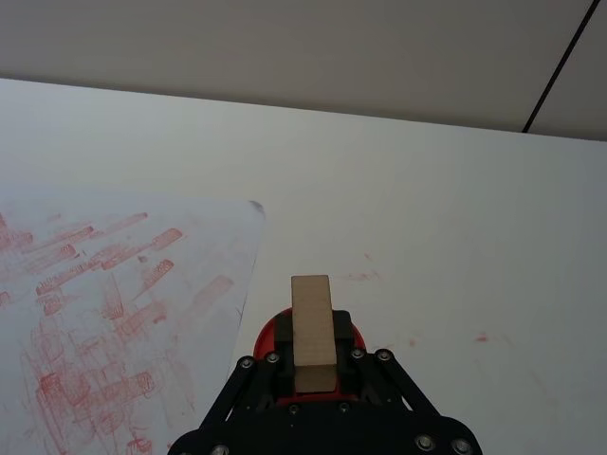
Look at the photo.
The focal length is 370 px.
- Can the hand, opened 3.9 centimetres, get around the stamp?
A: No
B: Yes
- B
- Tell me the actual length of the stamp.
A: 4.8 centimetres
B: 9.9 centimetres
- A
